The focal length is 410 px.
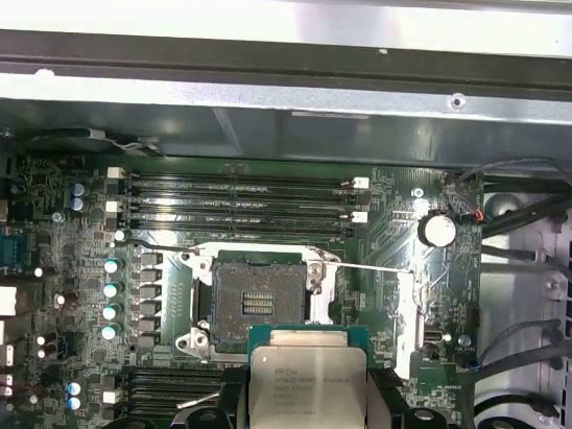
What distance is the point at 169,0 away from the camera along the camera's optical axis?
29.1cm

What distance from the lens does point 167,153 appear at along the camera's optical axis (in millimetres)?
261

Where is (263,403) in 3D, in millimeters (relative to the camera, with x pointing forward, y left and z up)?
(143, 8, -67)

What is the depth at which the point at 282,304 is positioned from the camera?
0.852 feet

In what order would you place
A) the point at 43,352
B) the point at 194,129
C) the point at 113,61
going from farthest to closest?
the point at 43,352 → the point at 194,129 → the point at 113,61

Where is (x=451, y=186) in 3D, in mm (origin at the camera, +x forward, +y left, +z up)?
(268, -107, 18)

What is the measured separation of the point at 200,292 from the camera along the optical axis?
0.854 ft

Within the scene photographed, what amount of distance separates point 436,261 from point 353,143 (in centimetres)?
10.7

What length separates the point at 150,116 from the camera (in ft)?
0.574

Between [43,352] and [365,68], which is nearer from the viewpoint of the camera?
[365,68]

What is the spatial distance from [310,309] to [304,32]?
0.191 m

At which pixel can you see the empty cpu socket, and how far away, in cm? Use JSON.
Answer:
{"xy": [258, 298], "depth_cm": 26.0}

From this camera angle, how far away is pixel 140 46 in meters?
0.114

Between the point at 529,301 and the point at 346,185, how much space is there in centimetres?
15.4

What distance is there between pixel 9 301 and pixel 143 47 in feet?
0.628

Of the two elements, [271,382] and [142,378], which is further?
[142,378]

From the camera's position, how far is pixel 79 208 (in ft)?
0.832

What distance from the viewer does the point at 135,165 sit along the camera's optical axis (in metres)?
0.261
